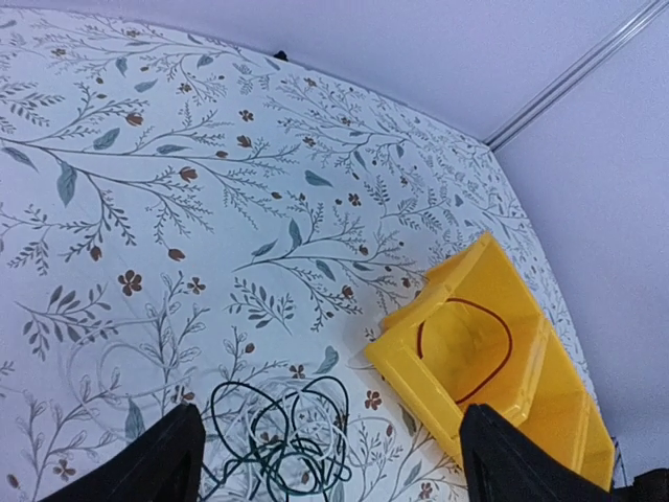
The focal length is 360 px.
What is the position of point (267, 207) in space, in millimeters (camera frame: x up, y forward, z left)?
(33, 299, 54)

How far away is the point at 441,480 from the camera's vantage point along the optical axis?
0.254m

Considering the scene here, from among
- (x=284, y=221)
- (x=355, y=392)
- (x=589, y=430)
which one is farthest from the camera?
(x=589, y=430)

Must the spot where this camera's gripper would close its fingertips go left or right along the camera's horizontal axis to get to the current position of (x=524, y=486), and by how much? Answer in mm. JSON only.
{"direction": "right", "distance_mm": 41}

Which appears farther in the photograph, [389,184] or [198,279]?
[389,184]

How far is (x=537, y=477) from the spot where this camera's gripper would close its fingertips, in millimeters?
58

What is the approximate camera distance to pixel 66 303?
0.568ft

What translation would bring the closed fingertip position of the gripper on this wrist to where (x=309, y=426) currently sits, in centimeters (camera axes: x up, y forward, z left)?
(-7.2, 13.1, 1.5)

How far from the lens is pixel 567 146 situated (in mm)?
642

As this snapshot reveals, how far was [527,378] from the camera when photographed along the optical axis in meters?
0.257

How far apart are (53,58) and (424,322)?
44.8 centimetres

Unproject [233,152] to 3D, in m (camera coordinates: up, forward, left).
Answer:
(0.085, 0.307, 0.088)

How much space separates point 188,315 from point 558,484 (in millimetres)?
217

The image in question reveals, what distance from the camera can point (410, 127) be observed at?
54.3 centimetres

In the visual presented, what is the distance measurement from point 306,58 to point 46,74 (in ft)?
1.197

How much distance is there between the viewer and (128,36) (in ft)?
0.994

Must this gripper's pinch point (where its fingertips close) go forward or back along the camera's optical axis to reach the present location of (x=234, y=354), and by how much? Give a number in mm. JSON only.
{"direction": "forward", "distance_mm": 128}

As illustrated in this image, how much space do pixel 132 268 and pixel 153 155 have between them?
101mm

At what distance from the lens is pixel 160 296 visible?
21.2cm

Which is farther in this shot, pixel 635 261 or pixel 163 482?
pixel 635 261

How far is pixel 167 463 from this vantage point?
0.231 feet

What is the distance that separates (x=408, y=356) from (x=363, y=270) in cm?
10.1

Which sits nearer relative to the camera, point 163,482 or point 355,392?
point 163,482

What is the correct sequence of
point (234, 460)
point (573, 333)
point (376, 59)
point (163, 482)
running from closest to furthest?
point (163, 482) → point (234, 460) → point (376, 59) → point (573, 333)

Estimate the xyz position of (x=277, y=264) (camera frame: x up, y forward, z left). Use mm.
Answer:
(-14, 277, 42)

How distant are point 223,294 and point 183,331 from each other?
0.040 meters

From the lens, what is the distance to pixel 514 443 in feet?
0.220
